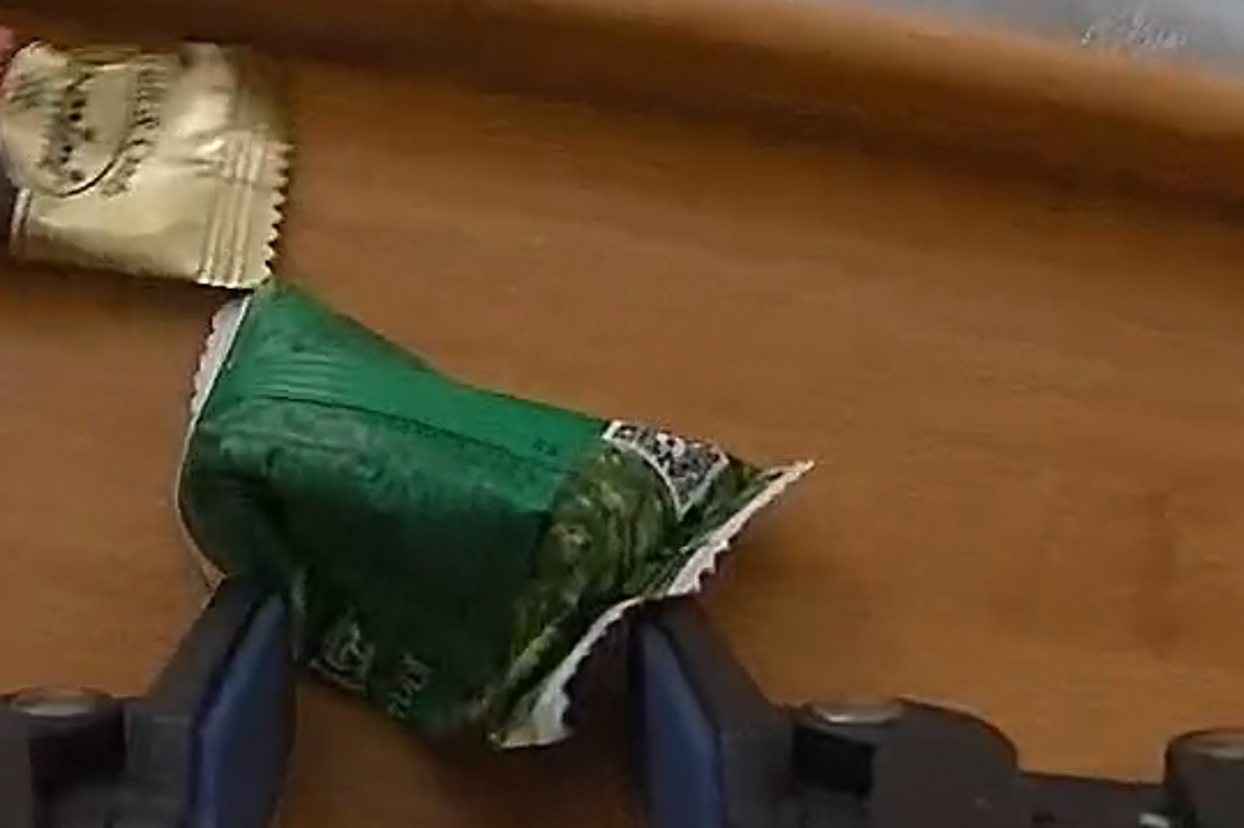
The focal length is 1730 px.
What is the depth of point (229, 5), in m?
0.225
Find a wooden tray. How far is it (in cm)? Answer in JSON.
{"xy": [1185, 397], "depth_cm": 19.3}
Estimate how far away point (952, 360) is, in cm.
19.7
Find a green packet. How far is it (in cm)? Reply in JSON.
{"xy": [453, 545], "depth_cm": 13.5}
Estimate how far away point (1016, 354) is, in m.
0.198
